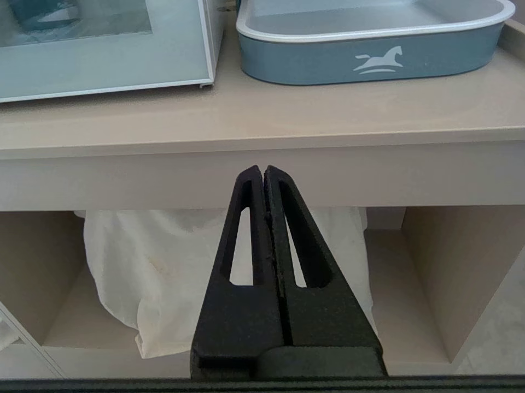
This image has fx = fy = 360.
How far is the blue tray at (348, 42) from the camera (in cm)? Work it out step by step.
Actual span ≈ 31.4 cm
Endpoints: (239, 42), (497, 42)
Span in pixels = 497 - 239 = 258 px
Depth = focal length * actual span / span in pixels = 360 * 31.4 / 258 = 43.8 cm
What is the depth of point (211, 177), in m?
0.401
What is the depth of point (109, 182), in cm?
42.2
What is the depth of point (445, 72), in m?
0.427
